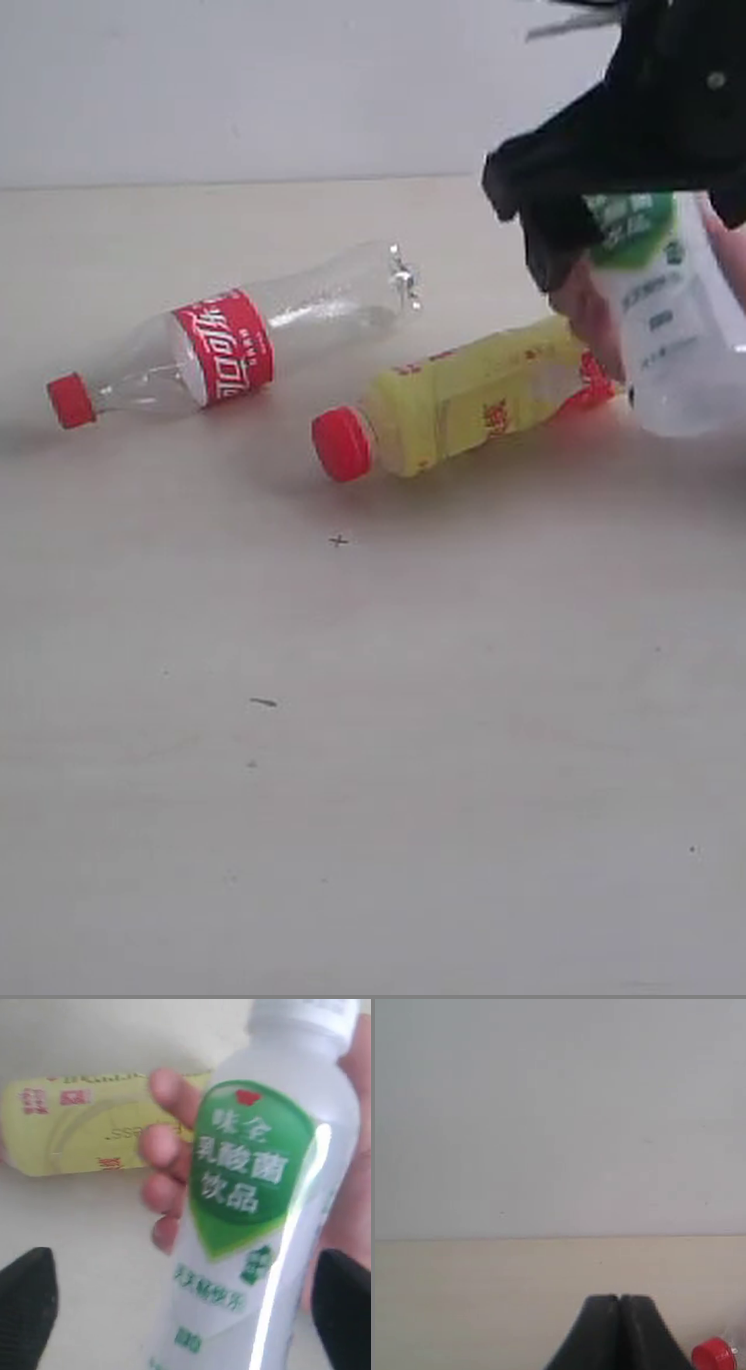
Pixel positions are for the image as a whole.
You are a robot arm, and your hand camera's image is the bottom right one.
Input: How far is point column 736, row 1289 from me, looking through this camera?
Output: ~58.4 centimetres.
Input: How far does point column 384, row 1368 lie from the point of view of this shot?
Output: ~47.7 centimetres.
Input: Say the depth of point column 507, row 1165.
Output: ~65.2 centimetres.
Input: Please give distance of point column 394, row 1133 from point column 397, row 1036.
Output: ~10.2 centimetres.
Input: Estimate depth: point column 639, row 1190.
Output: ~67.1 centimetres.
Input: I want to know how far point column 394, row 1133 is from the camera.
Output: ~63.3 centimetres.
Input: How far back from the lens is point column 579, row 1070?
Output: ~60.9 centimetres.
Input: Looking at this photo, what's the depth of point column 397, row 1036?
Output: ~59.0 centimetres.
